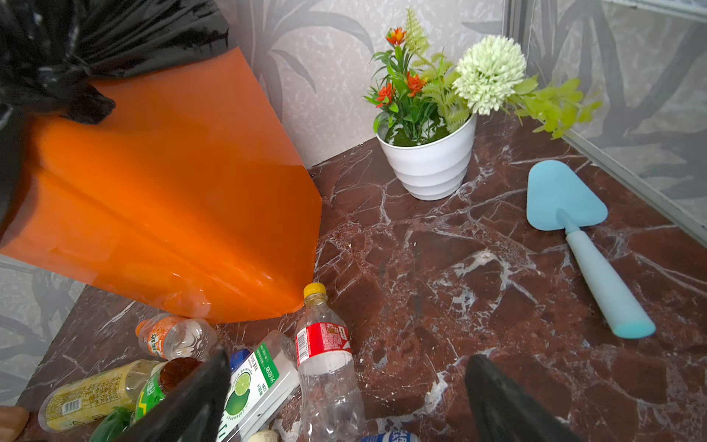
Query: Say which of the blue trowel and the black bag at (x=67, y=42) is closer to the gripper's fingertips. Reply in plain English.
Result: That's the black bag.
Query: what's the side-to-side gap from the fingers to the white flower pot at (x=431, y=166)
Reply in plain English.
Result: About 0.113 m to the right, I think.
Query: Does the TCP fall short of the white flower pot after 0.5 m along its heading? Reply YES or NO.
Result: NO
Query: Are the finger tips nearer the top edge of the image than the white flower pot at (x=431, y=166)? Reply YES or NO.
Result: NO.
